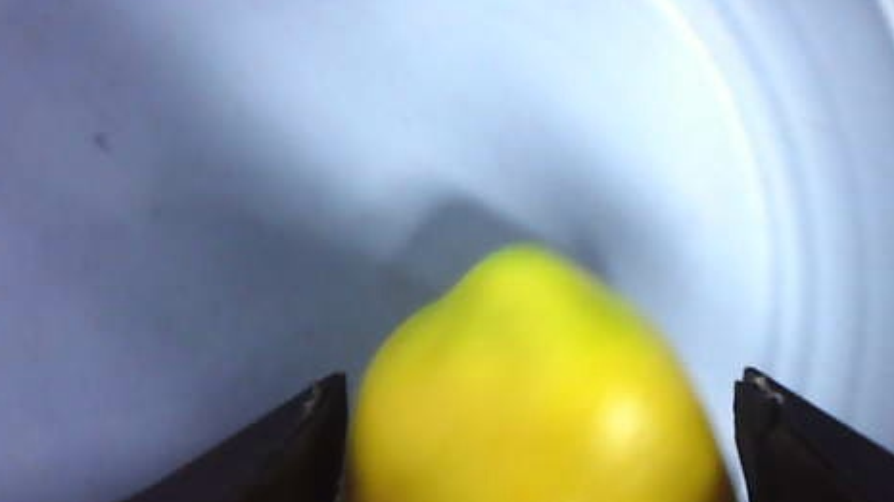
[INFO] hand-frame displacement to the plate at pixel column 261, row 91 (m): 0.056 left; 0.036 up; 0.057 forward
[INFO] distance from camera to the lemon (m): 0.108
